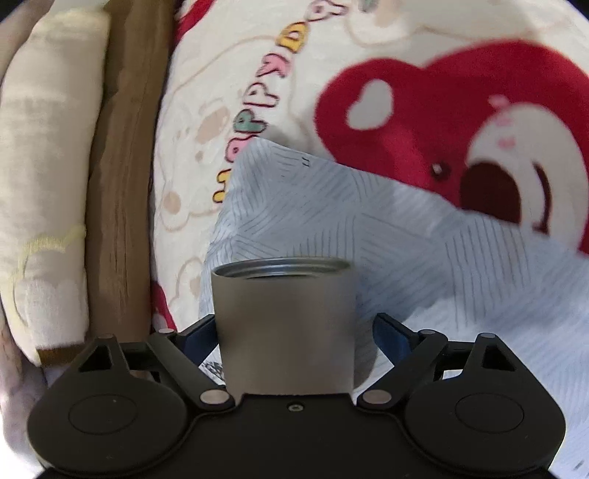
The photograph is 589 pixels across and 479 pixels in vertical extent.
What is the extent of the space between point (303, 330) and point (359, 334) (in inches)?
2.54

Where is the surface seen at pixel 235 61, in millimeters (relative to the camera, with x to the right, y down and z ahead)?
(-60, -195, 219)

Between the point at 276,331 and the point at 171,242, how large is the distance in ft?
0.880

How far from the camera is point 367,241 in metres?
0.159

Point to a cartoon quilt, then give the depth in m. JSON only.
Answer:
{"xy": [423, 122], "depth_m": 0.143}

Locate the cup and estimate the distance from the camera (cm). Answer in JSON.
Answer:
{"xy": [285, 328], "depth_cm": 9.7}

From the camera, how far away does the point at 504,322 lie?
107 millimetres

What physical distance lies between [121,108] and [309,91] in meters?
0.245

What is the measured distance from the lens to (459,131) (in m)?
0.130

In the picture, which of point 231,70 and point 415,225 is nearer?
point 415,225

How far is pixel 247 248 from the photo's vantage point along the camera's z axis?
215mm

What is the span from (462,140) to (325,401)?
0.510 ft

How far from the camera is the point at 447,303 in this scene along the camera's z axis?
0.415ft

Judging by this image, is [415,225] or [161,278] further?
[161,278]

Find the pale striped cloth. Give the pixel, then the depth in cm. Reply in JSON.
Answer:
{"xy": [368, 236], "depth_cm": 16.0}

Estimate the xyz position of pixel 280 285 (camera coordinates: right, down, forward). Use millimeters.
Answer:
(-5, 10, 96)

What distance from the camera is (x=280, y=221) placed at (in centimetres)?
20.1

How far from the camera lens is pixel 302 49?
0.179 m

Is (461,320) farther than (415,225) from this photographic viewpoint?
No

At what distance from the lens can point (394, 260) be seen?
0.146 m
